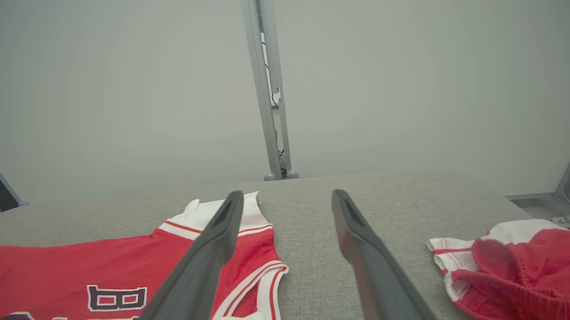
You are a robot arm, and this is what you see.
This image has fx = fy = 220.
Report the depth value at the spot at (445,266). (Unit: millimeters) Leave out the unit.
208

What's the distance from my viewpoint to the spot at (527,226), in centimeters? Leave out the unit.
21.9

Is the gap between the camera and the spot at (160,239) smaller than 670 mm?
yes

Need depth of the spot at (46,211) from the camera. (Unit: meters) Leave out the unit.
0.436

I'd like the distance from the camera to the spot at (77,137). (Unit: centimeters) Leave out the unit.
68.1

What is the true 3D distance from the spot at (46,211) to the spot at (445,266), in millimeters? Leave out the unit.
692

